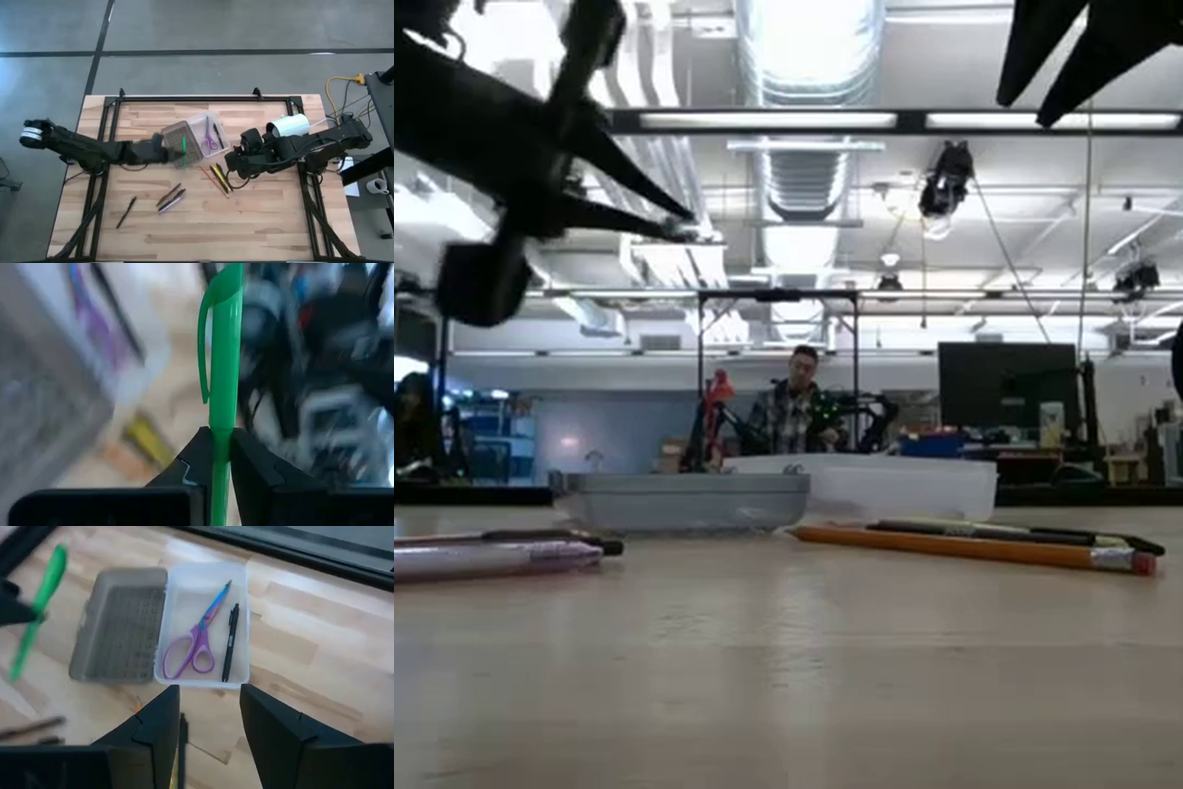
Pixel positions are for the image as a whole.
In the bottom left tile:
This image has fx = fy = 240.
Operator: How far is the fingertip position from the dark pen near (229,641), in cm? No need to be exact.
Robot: ~27 cm
